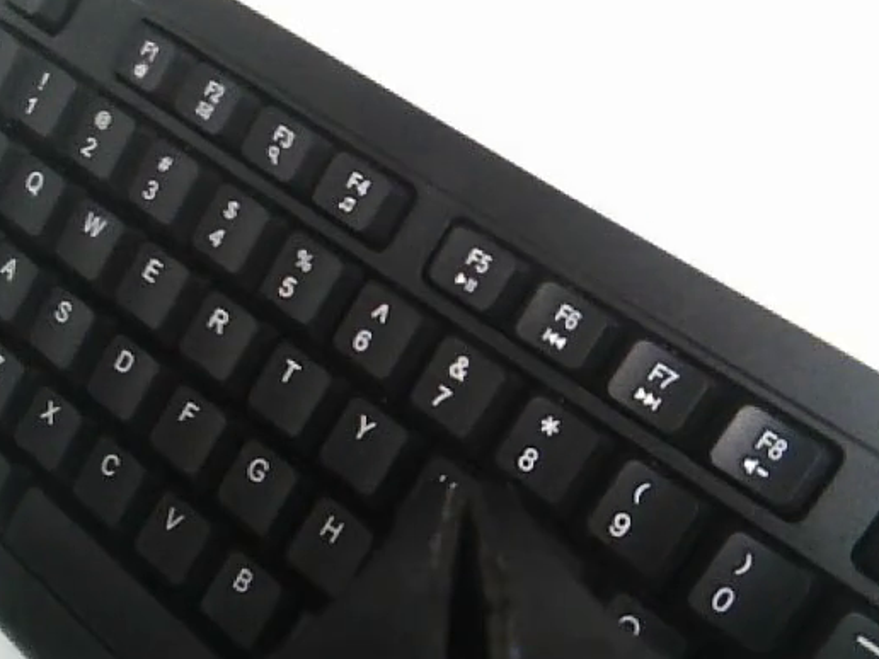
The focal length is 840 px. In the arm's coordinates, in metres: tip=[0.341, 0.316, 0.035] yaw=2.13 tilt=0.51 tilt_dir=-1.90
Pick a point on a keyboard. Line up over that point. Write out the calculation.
Keyboard: at (234, 302)
Where the gripper would land: (509, 553)
Error right in the image ≈ -0.059 m
Error up in the image ≈ 0.044 m
Image right, in the arm's axes = (cos(yaw), sin(yaw)) = (cos(2.13), sin(2.13)) = (-0.531, 0.848)
Image up, in the arm's axes = (-sin(yaw), cos(yaw)) = (-0.848, -0.531)
Move = error right × image right + error up × image up = -0.059 × (-0.531, 0.848) + 0.044 × (-0.848, -0.531) = (-0.006, -0.073) m
Goal = tip + move = (0.341, 0.316) + (-0.006, -0.073) = (0.335, 0.243) m
Length of the move = √((-0.006)² + (-0.073)²) = 0.073 m
Lined up to begin with (within 0.02 m)? 0.073 ≥ 0.02, so no
